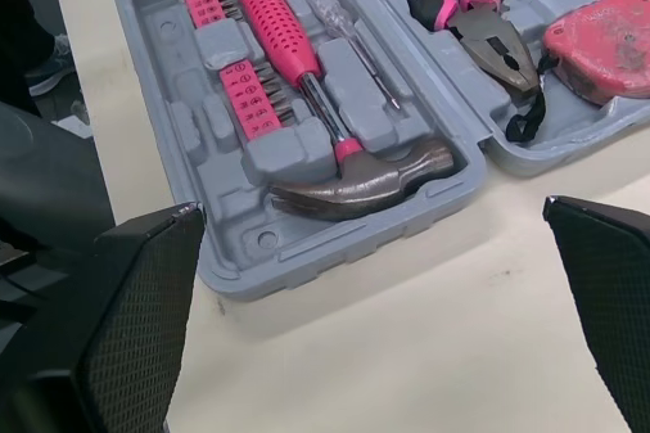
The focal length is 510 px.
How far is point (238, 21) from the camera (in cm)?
26.5
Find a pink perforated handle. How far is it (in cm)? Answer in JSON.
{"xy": [280, 32], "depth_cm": 25.0}
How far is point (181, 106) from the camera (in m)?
0.233
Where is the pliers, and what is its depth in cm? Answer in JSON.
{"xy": [488, 37], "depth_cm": 24.1}
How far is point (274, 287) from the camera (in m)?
0.191
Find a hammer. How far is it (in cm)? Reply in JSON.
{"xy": [371, 185], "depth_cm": 20.3}
